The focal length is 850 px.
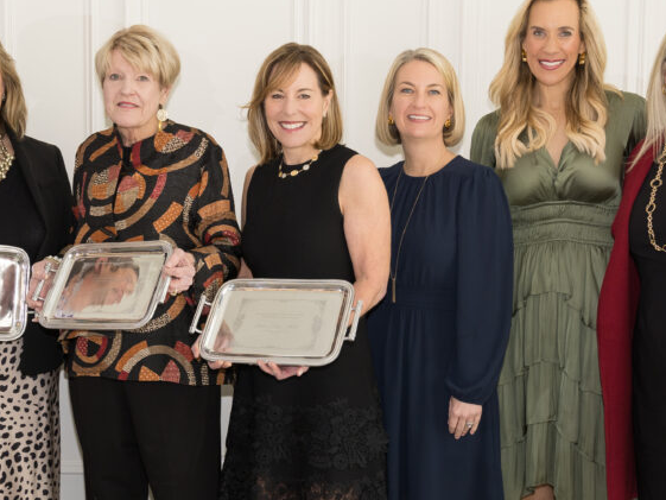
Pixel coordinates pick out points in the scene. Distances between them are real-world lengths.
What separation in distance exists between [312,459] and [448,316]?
583 millimetres

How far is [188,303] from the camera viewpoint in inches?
101

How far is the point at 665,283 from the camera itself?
2513 mm

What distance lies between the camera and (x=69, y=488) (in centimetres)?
342

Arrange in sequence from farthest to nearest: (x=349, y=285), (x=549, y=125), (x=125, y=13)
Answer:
1. (x=125, y=13)
2. (x=549, y=125)
3. (x=349, y=285)

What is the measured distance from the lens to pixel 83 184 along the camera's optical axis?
2.65 metres

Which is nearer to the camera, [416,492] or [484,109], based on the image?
[416,492]

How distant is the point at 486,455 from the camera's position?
8.50 feet

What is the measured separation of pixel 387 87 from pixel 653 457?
53.2 inches

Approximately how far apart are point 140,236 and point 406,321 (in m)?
0.84

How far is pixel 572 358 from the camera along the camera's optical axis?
2742 millimetres

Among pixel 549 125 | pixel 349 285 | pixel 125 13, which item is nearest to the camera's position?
pixel 349 285

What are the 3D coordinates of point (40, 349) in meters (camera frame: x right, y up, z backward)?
(-0.93, -0.32, -2.66)

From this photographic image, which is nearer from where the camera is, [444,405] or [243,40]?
[444,405]

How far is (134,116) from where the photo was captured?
252 cm

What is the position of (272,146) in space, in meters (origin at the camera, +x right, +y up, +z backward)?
(-0.19, 0.32, -2.60)

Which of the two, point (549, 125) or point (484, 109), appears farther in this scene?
point (484, 109)

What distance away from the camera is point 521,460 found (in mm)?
2803

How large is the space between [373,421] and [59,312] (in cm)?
97

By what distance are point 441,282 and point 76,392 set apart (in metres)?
1.16

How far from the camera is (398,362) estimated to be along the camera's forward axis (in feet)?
8.43

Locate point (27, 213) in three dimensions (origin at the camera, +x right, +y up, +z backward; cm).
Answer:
(-99, 12, -267)

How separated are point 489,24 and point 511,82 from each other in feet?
2.46
